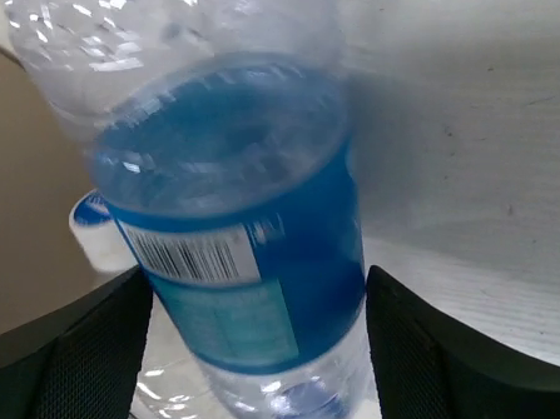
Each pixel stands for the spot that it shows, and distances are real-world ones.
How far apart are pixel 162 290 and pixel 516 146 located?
0.097m

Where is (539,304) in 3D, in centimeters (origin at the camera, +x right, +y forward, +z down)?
(8.2, 15.4, 3.0)

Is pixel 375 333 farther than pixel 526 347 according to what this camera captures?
No

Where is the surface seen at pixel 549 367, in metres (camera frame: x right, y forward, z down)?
(0.042, 0.075, 0.025)

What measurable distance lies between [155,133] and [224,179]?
19mm

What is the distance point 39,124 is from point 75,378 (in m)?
0.125

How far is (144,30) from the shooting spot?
0.125 meters

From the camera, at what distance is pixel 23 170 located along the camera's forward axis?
0.585ft

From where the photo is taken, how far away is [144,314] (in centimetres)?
13.9

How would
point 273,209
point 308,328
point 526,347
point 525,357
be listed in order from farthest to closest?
point 526,347 → point 308,328 → point 273,209 → point 525,357

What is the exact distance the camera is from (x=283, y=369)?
136 mm

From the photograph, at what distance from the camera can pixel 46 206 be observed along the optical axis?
0.178 meters

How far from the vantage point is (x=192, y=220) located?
0.346 feet

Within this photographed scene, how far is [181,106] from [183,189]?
0.061 ft

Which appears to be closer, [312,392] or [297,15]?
[297,15]

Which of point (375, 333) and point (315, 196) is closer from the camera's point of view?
point (315, 196)

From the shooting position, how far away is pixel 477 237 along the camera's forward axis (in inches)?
5.83

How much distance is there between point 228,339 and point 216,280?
0.022 metres

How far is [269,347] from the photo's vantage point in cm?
13.0

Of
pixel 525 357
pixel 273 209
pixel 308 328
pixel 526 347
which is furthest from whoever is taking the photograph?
pixel 526 347

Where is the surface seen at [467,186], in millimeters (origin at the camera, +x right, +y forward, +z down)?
(53, 138, -6)

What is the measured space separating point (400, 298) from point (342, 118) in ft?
0.154

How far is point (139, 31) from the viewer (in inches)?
4.92
